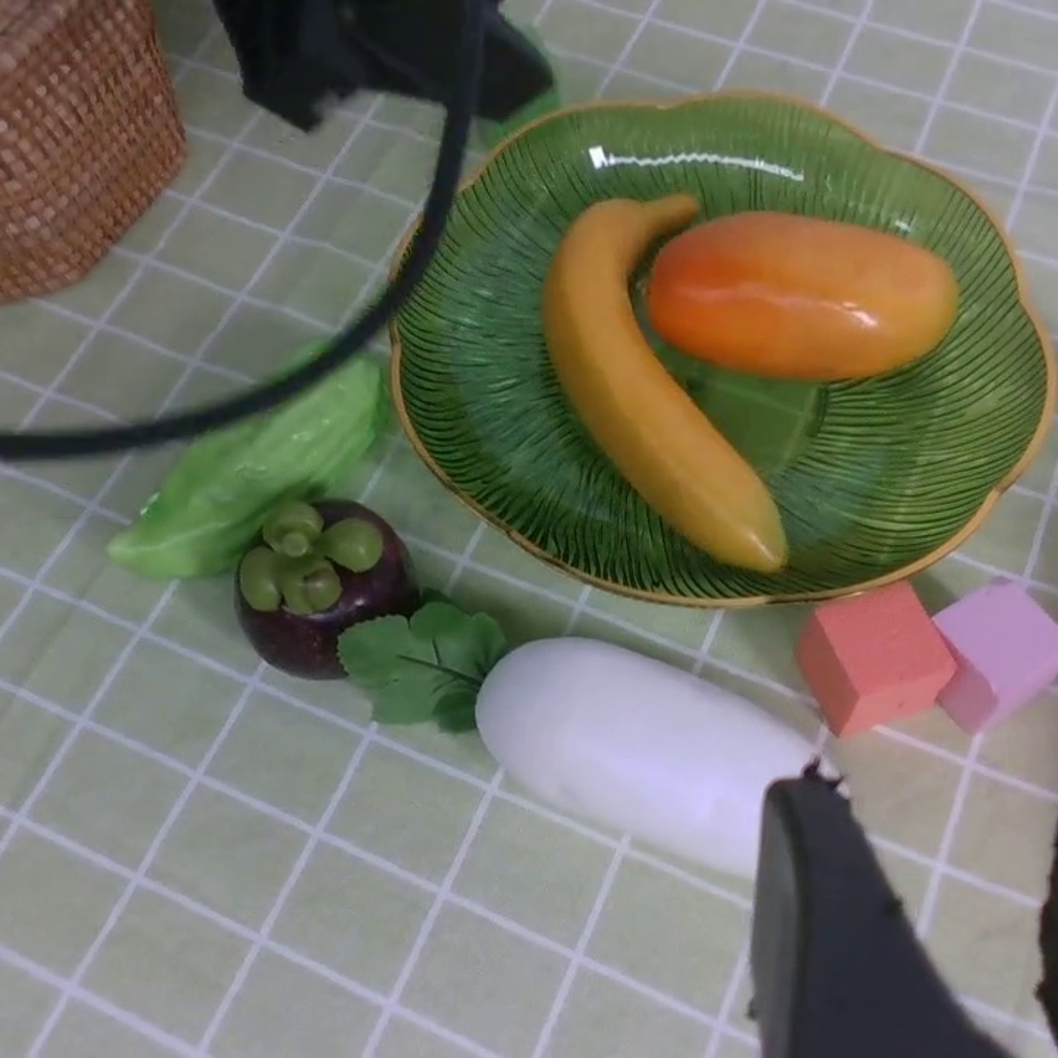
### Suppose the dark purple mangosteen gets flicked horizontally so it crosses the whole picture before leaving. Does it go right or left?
right

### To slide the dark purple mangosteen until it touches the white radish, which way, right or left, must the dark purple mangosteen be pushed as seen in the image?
right

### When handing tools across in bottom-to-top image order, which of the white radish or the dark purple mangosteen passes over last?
the dark purple mangosteen

